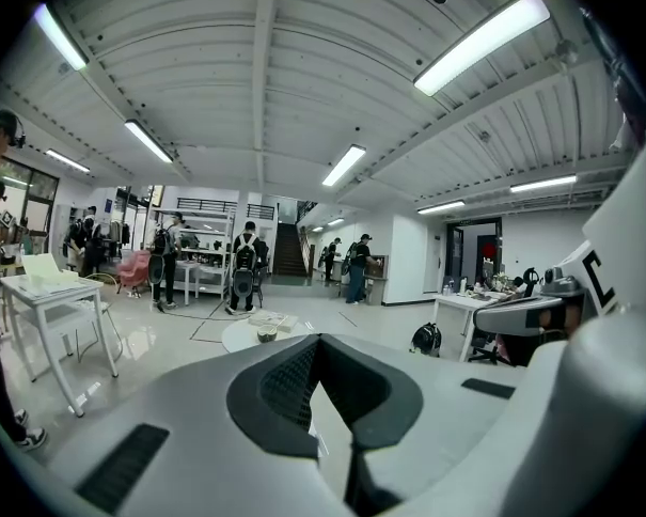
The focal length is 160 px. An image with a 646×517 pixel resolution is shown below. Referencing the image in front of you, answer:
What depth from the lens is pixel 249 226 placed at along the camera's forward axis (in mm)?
2595

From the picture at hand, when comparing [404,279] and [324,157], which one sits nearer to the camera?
[324,157]

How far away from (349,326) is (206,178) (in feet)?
15.558

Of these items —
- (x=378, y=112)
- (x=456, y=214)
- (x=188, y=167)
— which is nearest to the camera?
(x=378, y=112)

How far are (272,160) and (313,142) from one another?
3.371ft

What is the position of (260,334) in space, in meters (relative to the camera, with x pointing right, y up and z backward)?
(-0.300, -0.369, -0.698)

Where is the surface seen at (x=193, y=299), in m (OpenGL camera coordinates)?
(-2.621, -0.849, -2.673)

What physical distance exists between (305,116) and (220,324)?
10.227ft

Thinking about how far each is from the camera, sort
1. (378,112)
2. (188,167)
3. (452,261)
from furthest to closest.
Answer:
1. (452,261)
2. (188,167)
3. (378,112)

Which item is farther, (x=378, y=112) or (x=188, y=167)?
(x=188, y=167)

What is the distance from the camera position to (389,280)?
3.894 m

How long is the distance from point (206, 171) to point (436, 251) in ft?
22.743

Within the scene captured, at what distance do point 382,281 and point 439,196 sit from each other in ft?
8.536

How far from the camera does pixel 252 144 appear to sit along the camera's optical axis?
7.440 ft

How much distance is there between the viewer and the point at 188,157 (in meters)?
2.389

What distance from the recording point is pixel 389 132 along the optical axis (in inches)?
71.67

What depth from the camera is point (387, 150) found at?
2.207 meters

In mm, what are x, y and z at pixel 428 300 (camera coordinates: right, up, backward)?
(3348, -1335, -4518)

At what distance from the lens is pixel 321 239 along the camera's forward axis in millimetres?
5954

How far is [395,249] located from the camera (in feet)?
12.968

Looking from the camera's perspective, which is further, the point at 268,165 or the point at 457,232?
the point at 457,232

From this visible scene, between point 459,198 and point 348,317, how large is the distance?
11.713ft

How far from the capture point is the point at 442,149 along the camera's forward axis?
185.5 centimetres
